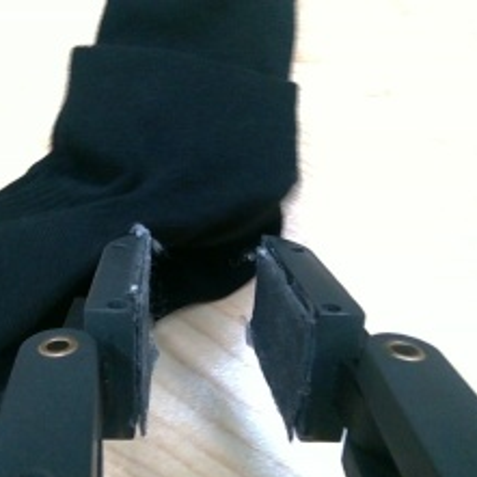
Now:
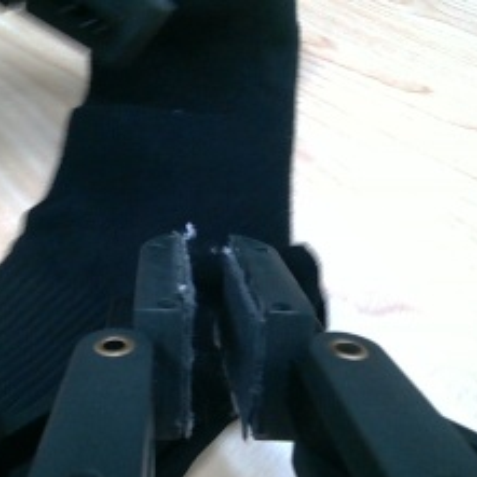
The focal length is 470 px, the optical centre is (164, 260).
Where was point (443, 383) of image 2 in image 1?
hidden
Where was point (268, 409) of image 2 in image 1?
on the gripper
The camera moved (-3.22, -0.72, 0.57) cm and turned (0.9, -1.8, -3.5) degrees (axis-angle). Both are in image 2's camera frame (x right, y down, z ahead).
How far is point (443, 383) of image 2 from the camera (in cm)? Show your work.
Same point in image 1: hidden, so can't triangulate
Depth by eye: about 12.9 cm
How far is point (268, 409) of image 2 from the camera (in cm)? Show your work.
Same point in image 1: it moves with the camera, so can't triangulate
Depth by eye: about 7.6 cm
